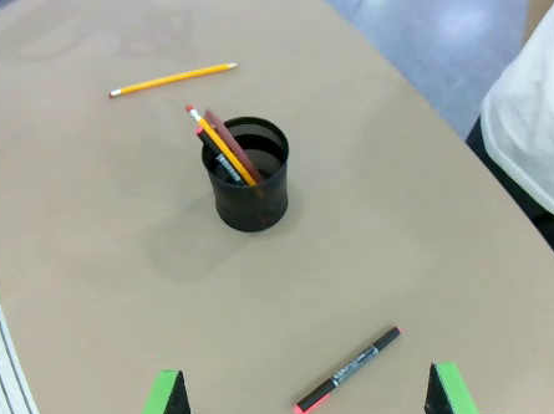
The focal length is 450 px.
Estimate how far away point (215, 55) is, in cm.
59.8
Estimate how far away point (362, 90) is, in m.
0.578
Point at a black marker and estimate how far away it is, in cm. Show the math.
Location: (349, 371)
Endpoints: (296, 412), (399, 330)
Size in the image = sqrt((399 - 296)**2 + (412 - 330)**2) = 132 px
Actual size ~ 13.2 cm
Depth = focal length * actual size / size in the image = 450 * 13.2 / 132 = 45.0 cm
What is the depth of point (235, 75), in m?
0.583
